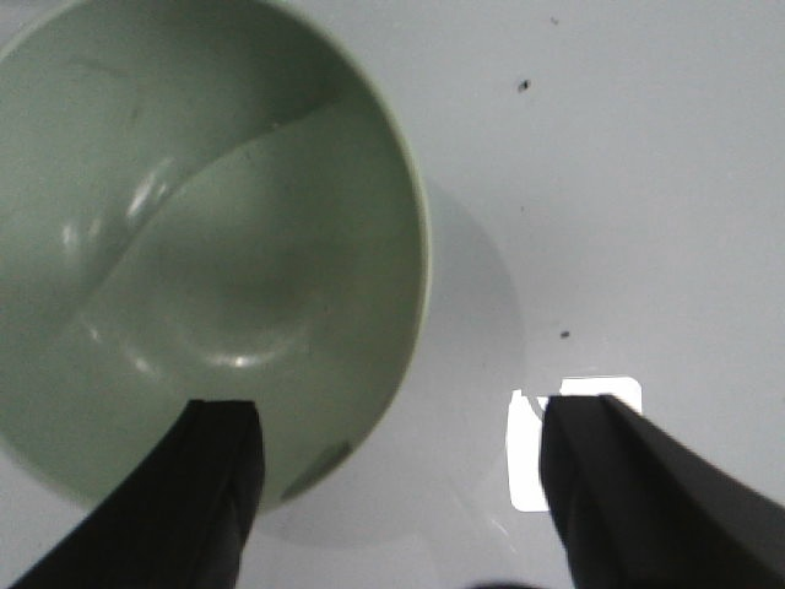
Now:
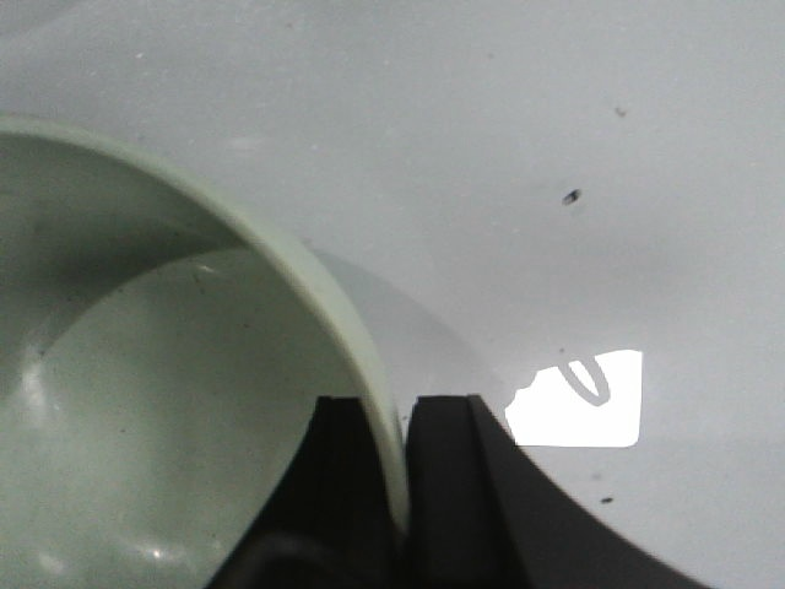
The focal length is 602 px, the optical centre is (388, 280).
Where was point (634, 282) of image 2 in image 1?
[572, 150]
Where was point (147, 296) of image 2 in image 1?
[205, 176]
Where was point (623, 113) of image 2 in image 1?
[556, 22]
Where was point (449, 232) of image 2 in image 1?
[432, 119]
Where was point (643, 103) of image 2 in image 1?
[567, 18]
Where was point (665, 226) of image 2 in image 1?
[590, 106]
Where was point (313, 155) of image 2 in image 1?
hidden
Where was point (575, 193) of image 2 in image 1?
[527, 82]
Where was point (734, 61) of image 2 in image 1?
out of view
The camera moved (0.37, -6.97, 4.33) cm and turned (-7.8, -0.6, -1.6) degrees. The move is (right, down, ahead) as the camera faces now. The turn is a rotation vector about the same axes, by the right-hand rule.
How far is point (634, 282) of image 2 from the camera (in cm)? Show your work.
Same point in image 1: (572, 150)
Lens distortion: small
Without the rotation = (572, 150) rotated by (7.8, 0.6, 1.6) degrees = (591, 66)
Shift in y = 66 − 282 = -216 px
Pixels from centre = 66 − 280 = -214 px
Depth = (focal length × move down − pixels from centre × move ahead) / shift = (602 × (-6.97) − (-214) × 4.33) / (-216) = (-4195.94 − (-926.62)) / (-216) = -3269.32 / (-216) = 15.1 cm
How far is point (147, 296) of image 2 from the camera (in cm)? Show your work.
Same point in image 1: (205, 176)
Lens distortion: small
Without the rotation = (205, 176) rotated by (7.8, 0.6, 1.6) degrees = (210, 84)
Shift in y = 84 − 296 = -212 px
Pixels from centre = 84 − 280 = -196 px
Depth = (focal length × move down − pixels from centre × move ahead) / shift = (602 × (-6.97) − (-196) × 4.33) / (-212) = (-4195.94 − (-848.68)) / (-212) = -3347.26 / (-212) = 15.8 cm
